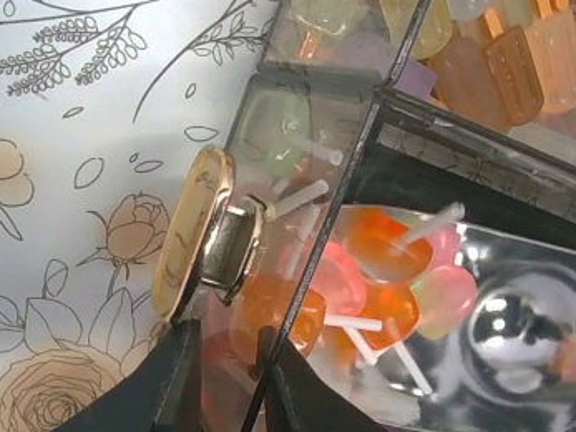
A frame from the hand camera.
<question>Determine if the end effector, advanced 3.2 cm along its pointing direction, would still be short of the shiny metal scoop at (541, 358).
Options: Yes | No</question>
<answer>No</answer>
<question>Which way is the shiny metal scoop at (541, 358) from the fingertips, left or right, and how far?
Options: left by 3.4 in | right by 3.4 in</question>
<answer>right by 3.4 in</answer>
